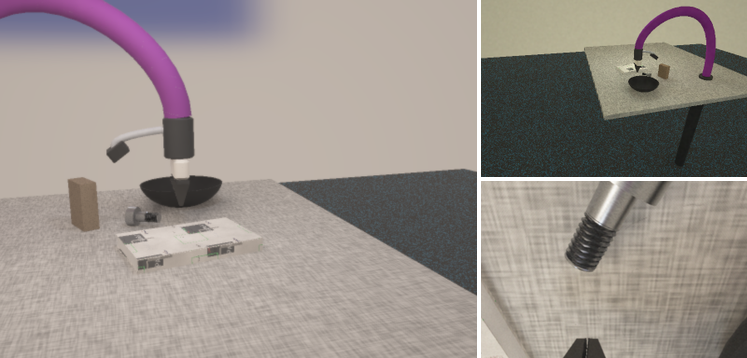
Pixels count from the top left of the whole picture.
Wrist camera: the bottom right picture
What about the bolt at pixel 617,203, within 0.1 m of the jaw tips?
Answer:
yes
